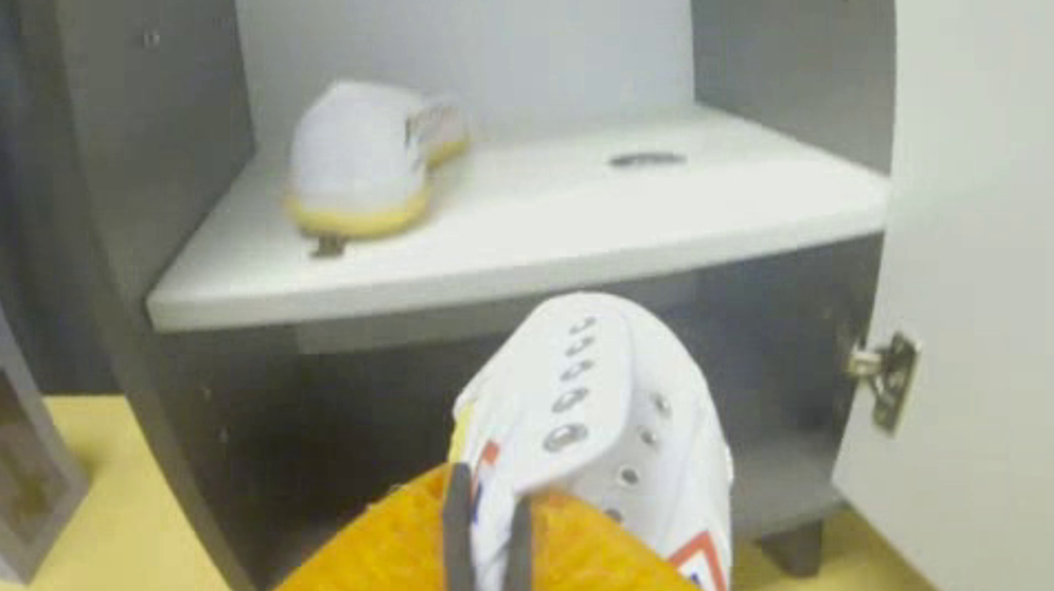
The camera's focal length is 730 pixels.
If the picture were rotated 90 degrees clockwise, would the metal hinge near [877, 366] appear below or above the white shoe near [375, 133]?
=> Below
From the camera's perspective, is 'to the left of the white shoe' a wrong description of where the metal hinge is?
=> Yes
If a banner gradually covered the image from the top down, which of the metal hinge or the white shoe would be hidden first?
=> The white shoe
